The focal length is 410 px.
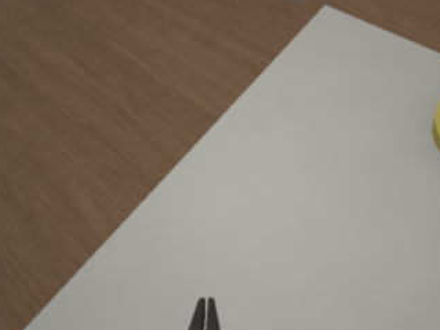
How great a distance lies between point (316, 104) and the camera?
52.1 centimetres

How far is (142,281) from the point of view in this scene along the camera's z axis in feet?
1.606

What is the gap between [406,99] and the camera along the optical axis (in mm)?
485

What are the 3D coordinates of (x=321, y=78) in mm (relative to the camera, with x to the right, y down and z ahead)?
(136, -115, 536)

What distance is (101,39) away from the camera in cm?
179.0

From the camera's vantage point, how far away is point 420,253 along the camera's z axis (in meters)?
0.409

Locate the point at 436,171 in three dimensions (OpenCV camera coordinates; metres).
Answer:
(0.238, 0.008, 0.438)

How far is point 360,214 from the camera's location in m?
0.444

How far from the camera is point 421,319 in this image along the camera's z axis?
385 millimetres

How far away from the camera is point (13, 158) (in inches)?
64.25

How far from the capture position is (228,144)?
0.535 metres
